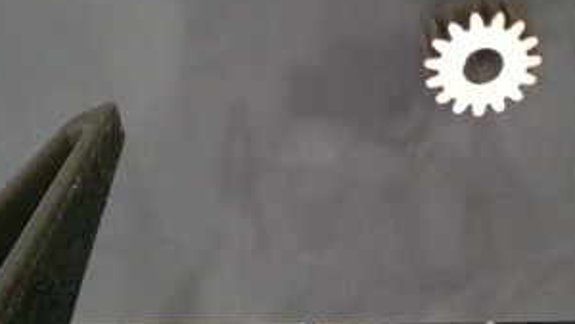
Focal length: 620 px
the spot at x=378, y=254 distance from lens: 31.7 centimeters
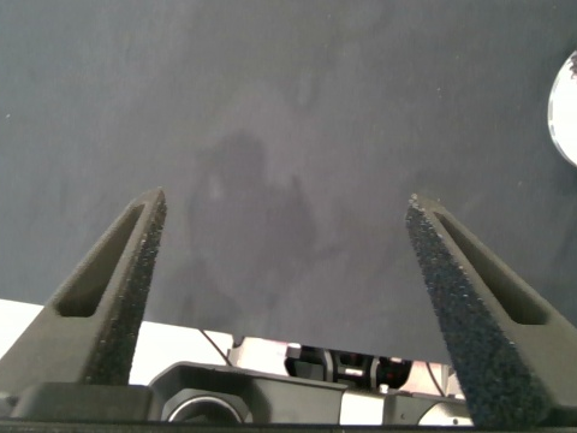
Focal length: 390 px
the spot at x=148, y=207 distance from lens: 11.0 centimeters
